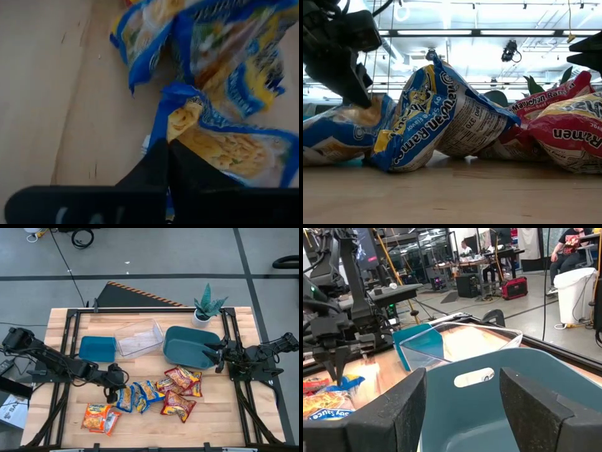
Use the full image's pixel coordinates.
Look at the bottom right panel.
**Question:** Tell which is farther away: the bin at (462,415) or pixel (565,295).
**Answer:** pixel (565,295)

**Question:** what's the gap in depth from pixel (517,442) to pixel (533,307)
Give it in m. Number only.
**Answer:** 3.07

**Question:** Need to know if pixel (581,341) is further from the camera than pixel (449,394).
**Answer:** Yes

